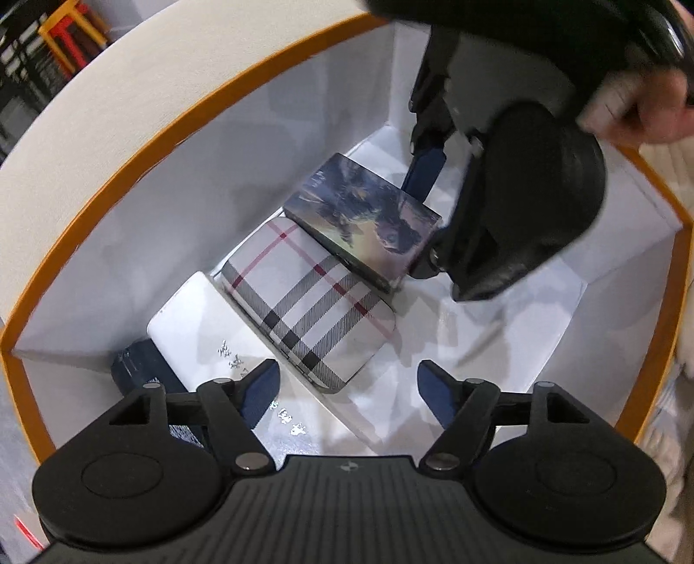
What depth would a depth sensor at the camera report for the spot at pixel (217, 432)? No need to be exact. Reply in plain English. Answer: Its depth is about 3 inches.
I'd like the distance from the camera to the spot at pixel (276, 59). No need to be exact. Reply in plain English. Answer: The spot at pixel (276, 59) sits about 5 inches away.
How far into the scene is the spot at pixel (517, 100), counting from the camera? No need to be exact. Reply in plain English. Answer: The depth is 3 inches.
I want to know how far the spot at pixel (270, 470) is from the camera. No need to be exact. Reply in plain English. Answer: Estimated at 2 inches.
Are the camera and the spot at pixel (368, 425) separated by more than 4 inches? Answer yes or no. Answer: Yes.
dist the spot at pixel (276, 59) to the spot at pixel (517, 100)? No need to be exact. Reply in plain English. Answer: I get 5 inches.
Find the distance between the spot at pixel (582, 489) and the spot at pixel (217, 432). No need to be exact. Reply in plain English. Answer: About 3 inches.
Please give distance of the spot at pixel (414, 547) from the spot at pixel (368, 425). No need to be exact. Reply in plain English. Answer: My estimate is 6 inches.
